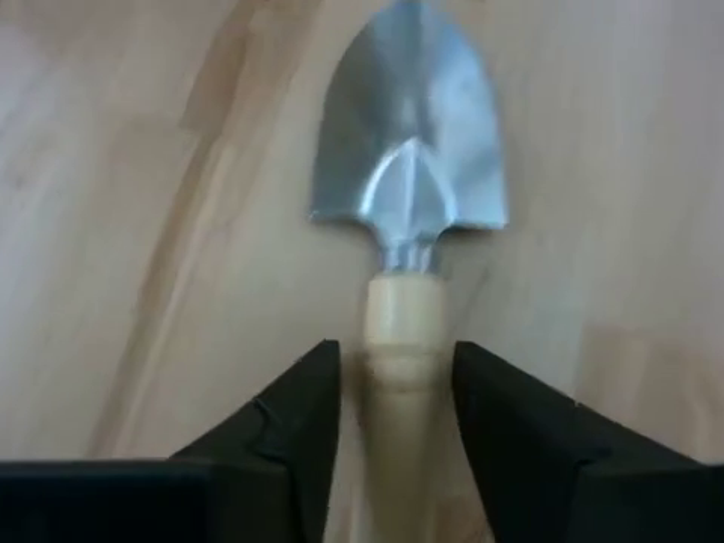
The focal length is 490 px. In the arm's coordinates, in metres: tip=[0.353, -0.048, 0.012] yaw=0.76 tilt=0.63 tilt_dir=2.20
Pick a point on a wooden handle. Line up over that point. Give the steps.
Wooden handle: pixel (404, 389)
Spot straight below the gripper: (399, 361)
Gap right in the image ≈ -0.001 m
Gap up in the image ≈ -0.006 m
Image right, in the arm's axes = (cos(yaw), sin(yaw)) = (cos(0.76), sin(0.76)) = (0.725, 0.689)
Image up, in the arm's axes = (-sin(yaw), cos(yaw)) = (-0.689, 0.725)
Move = gap right × image right + gap up × image up = -0.001 × (0.725, 0.689) + (-0.006) × (-0.689, 0.725) = (0.003, -0.005) m
Goal = tip + move = (0.353, -0.048) + (0.003, -0.005) = (0.356, -0.053) m
Distance to move = √(0.003² + (-0.005)²) = 0.006 m
Already lined up (within 0.02 m)? 0.006 < 0.02, so yes
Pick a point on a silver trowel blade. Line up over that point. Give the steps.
Silver trowel blade: pixel (408, 168)
Spot straight below the gripper: (399, 361)
Gap right in the image ≈ 0.001 m
Gap up in the image ≈ 0.042 m
Image right, in the arm's axes = (cos(yaw), sin(yaw)) = (cos(0.76), sin(0.76)) = (0.725, 0.689)
Image up, in the arm's axes = (-sin(yaw), cos(yaw)) = (-0.689, 0.725)
Move = gap right × image right + gap up × image up = 0.001 × (0.725, 0.689) + 0.042 × (-0.689, 0.725) = (-0.028, 0.031) m
Goal = tip + move = (0.353, -0.048) + (-0.028, 0.031) = (0.325, -0.017) m
Distance to move = √((-0.028)² + 0.031²) = 0.042 m
Already lined up (within 0.02 m)? 0.042 ≥ 0.02, so no
